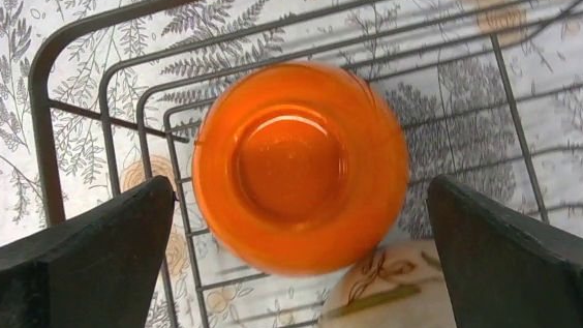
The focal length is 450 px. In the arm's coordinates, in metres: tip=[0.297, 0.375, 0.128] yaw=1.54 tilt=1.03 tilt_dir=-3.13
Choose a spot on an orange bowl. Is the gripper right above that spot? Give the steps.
Orange bowl: pixel (300, 167)
Where the gripper would land: (309, 188)
Gap right in the picture ≈ -0.004 m
Gap up in the picture ≈ 0.009 m
Picture right, in the arm's axes = (cos(yaw), sin(yaw)) = (cos(1.54), sin(1.54)) = (0.031, 1.000)
Picture up, in the arm's axes = (-sin(yaw), cos(yaw)) = (-1.000, 0.031)
Move = gap right × picture right + gap up × picture up = -0.004 × (0.031, 1.000) + 0.009 × (-1.000, 0.031) = (-0.009, -0.004) m
New position = tip + move = (0.297, 0.375) + (-0.009, -0.004) = (0.288, 0.371) m
Length of the move = √((-0.009)² + (-0.004)²) = 0.010 m
Lined up (within 0.02 m)? 0.010 < 0.02, so yes
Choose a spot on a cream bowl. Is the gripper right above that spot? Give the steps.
Cream bowl: pixel (392, 311)
Where the gripper would land: (309, 188)
Gap right in the picture ≈ 0.034 m
Gap up in the picture ≈ -0.051 m
Picture right, in the arm's axes = (cos(yaw), sin(yaw)) = (cos(1.54), sin(1.54)) = (0.031, 1.000)
Picture up, in the arm's axes = (-sin(yaw), cos(yaw)) = (-1.000, 0.031)
Move = gap right × picture right + gap up × picture up = 0.034 × (0.031, 1.000) + (-0.051) × (-1.000, 0.031) = (0.052, 0.032) m
New position = tip + move = (0.297, 0.375) + (0.052, 0.032) = (0.349, 0.407) m
Length of the move = √(0.052² + 0.032²) = 0.061 m
Lined up (within 0.02 m)? 0.061 ≥ 0.02, so no
